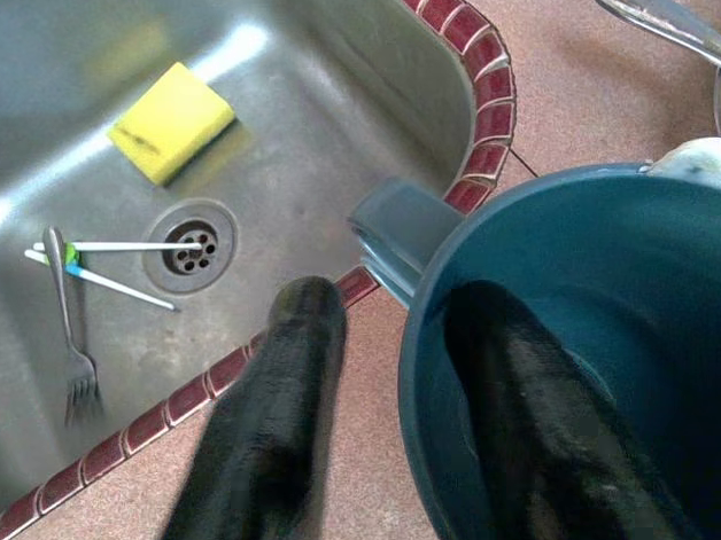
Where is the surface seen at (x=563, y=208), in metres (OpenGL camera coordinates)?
(0.042, 0.013, -0.095)

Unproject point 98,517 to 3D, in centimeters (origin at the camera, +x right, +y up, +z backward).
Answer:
(-9.9, -9.3, -17.3)

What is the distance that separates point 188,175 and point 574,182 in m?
0.379

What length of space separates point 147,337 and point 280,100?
0.231 meters

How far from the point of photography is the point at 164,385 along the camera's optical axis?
359mm

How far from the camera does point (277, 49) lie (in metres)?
0.406

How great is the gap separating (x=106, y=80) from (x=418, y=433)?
1.374 ft

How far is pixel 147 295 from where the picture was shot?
382 mm

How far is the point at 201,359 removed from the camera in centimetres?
36.0

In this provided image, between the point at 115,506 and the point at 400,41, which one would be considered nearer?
the point at 115,506

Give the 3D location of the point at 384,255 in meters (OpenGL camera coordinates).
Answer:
(0.005, 0.003, -0.102)

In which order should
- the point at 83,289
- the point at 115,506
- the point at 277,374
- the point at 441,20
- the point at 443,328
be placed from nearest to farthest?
1. the point at 277,374
2. the point at 443,328
3. the point at 115,506
4. the point at 441,20
5. the point at 83,289

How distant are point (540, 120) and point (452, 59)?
6.4cm

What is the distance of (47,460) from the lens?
0.343m

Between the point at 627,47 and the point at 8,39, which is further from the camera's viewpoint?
the point at 8,39

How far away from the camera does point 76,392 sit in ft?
1.193

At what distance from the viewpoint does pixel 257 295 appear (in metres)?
0.368

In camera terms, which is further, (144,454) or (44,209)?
(44,209)

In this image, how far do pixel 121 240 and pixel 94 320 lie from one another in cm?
7.2

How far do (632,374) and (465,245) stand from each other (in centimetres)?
7.4

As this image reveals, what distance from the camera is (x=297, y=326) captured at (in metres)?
0.081

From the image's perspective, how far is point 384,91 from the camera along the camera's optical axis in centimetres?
34.0

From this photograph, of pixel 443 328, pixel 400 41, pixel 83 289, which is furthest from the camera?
pixel 83 289
